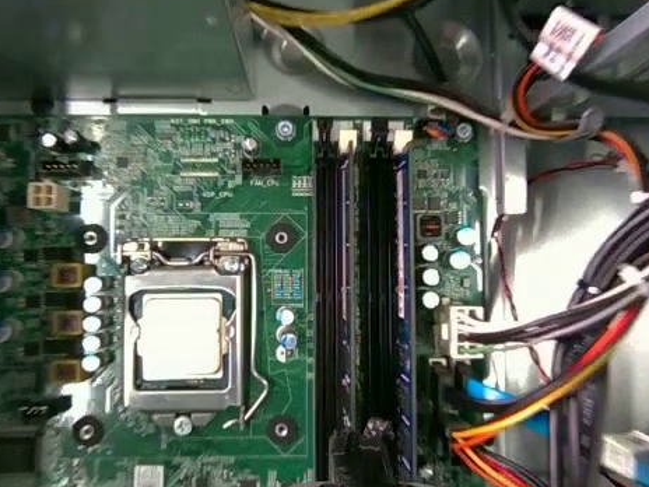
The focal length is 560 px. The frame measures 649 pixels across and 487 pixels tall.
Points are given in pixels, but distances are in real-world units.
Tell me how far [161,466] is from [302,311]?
8.1cm

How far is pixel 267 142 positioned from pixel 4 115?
10.5cm

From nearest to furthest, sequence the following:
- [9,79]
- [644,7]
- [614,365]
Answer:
[644,7]
[9,79]
[614,365]

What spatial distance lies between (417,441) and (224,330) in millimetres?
86

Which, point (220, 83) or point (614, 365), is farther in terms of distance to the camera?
point (614, 365)

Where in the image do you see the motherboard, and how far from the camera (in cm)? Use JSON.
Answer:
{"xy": [227, 177], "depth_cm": 22.2}

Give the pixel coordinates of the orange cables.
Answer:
[514,420]

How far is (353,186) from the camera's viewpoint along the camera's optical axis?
21.6 centimetres

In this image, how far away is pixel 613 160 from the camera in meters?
0.24

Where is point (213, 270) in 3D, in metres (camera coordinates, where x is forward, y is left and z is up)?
(0.214, 0.043, -0.010)

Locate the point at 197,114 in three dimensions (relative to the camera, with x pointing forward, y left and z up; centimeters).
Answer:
(22.3, 5.1, 5.2)

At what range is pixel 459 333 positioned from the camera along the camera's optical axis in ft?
0.65

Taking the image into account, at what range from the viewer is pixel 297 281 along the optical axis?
22.0 cm

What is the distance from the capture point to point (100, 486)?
0.21m

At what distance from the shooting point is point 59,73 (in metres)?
0.20

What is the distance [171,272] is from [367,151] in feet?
0.29

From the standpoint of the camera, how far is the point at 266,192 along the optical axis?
222mm

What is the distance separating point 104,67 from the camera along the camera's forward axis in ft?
0.64

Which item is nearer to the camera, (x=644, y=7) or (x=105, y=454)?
(x=644, y=7)
